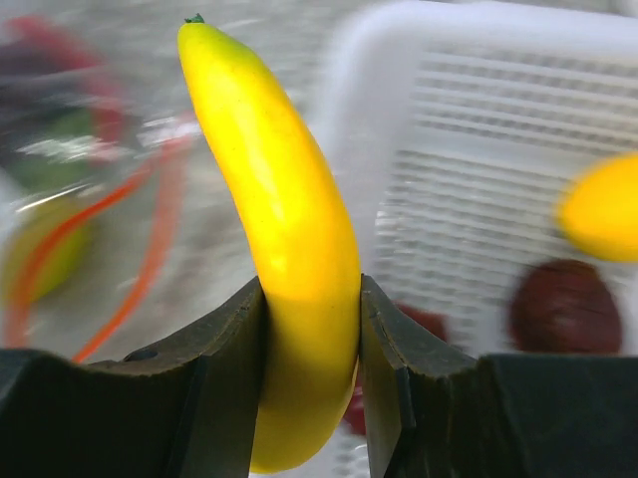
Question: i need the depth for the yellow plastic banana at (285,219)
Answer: 11.3 centimetres

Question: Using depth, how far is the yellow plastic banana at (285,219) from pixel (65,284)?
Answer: 30.6 centimetres

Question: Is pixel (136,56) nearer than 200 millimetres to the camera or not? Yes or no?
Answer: no

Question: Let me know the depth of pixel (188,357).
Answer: 7.3 centimetres

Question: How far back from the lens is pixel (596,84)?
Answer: 21.5 centimetres

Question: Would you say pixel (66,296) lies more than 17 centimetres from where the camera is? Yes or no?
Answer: yes

